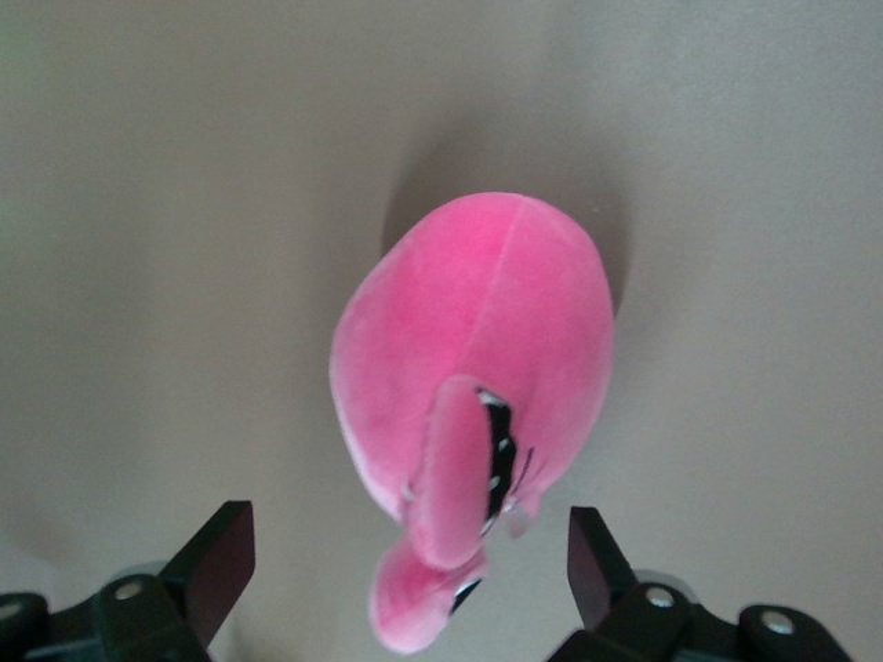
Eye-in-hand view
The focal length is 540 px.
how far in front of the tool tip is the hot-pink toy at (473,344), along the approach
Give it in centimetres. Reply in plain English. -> Along where the gripper points, the separation between its tips and the hot-pink toy at (473,344) is 4.0 cm.
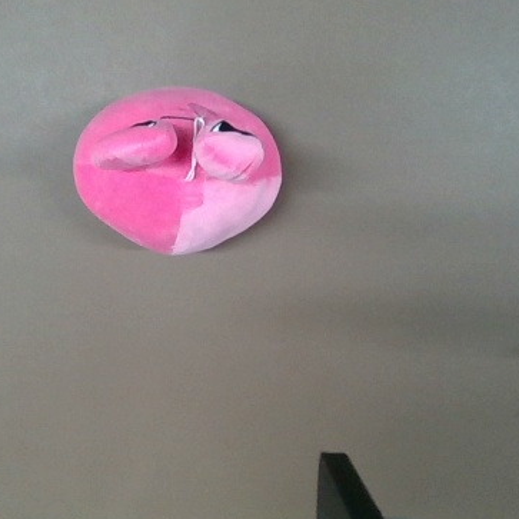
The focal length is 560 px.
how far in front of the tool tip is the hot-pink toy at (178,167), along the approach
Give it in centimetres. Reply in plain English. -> Along where the gripper points, the separation between its tips and the hot-pink toy at (178,167) is 26.5 cm.
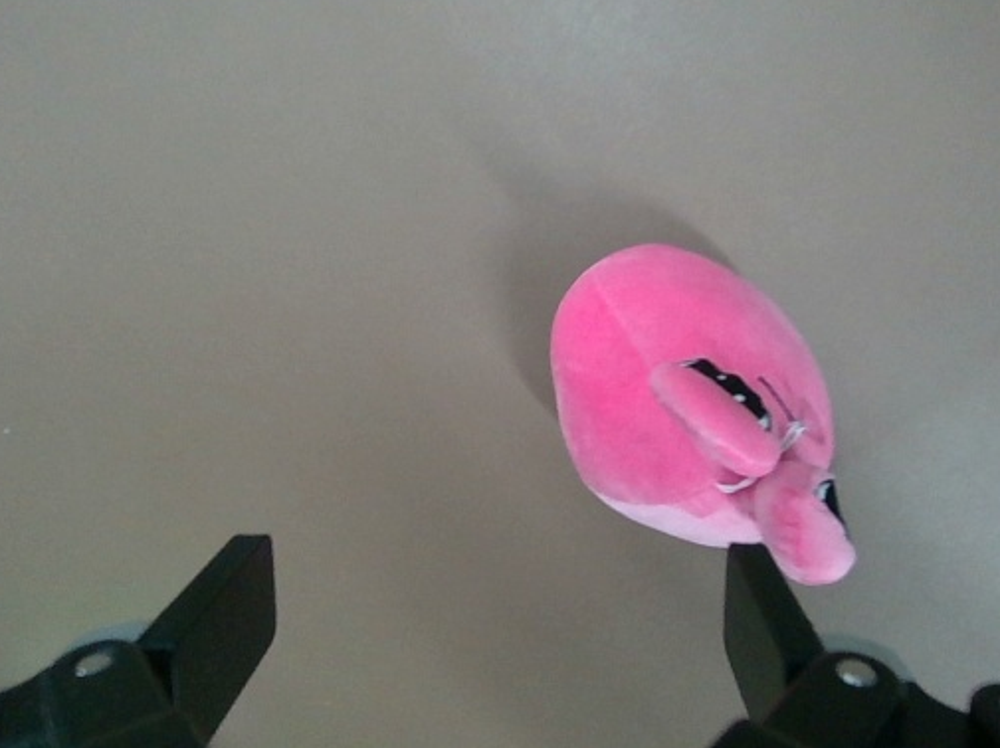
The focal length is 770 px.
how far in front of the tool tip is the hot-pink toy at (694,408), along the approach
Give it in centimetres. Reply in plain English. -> Along where the gripper points, the separation between its tips and the hot-pink toy at (694,408) is 16.3 cm.
